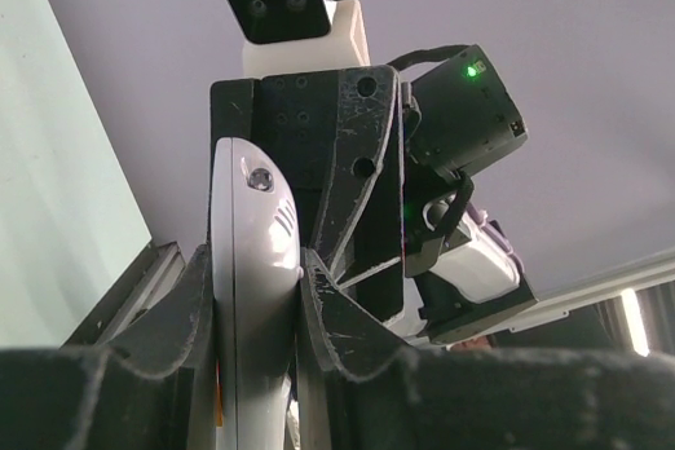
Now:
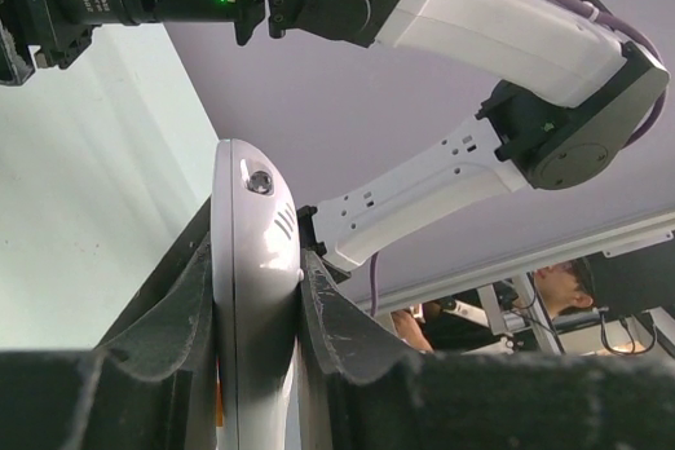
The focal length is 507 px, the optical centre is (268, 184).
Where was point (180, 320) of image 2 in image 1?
on the gripper
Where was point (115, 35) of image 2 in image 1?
[35, 110]
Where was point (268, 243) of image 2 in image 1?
moved
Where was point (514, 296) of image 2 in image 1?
hidden
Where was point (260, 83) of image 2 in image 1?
[186, 156]
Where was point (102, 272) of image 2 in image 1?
out of view
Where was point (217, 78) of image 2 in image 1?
[144, 149]
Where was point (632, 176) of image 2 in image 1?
[531, 259]
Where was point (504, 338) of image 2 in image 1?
hidden
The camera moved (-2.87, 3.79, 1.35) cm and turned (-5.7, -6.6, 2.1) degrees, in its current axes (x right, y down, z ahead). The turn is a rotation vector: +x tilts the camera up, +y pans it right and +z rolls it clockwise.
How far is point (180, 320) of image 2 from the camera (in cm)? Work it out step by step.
In image 1: it moves with the camera, so can't triangulate
Estimated depth ≈ 9.1 cm
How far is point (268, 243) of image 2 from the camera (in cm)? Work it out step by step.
In image 1: it moved, so can't triangulate
Estimated depth ≈ 10.4 cm
